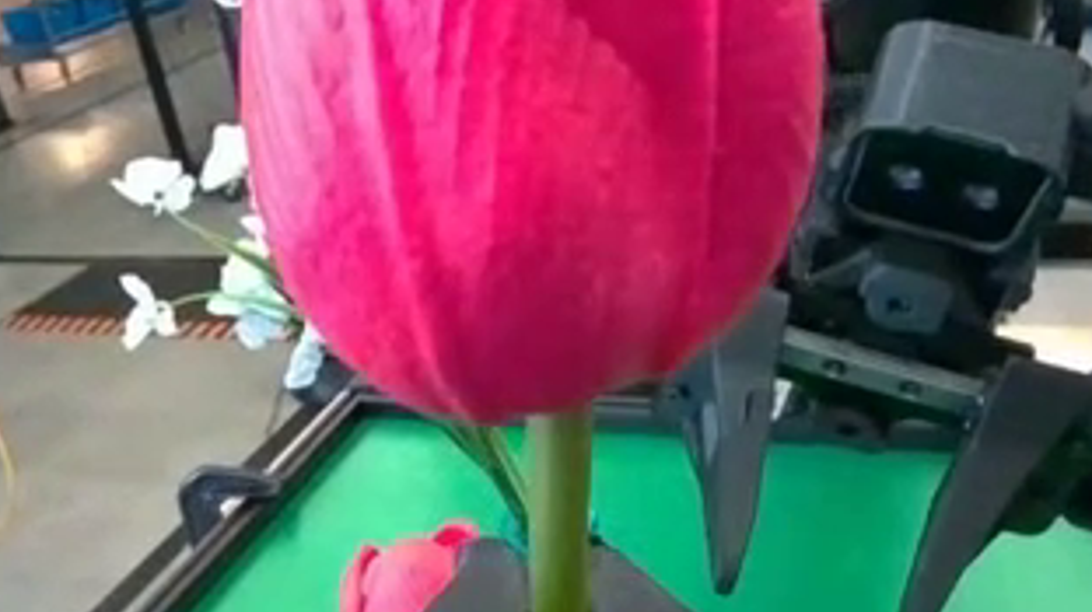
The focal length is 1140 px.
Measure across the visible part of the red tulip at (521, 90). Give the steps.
Physical size ~ 4.2 cm
Endpoints: (239, 90), (820, 90)
Size in the image = 820 - 239 = 581 px
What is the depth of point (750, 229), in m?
0.082
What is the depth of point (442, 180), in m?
0.075
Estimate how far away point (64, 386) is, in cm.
327.4
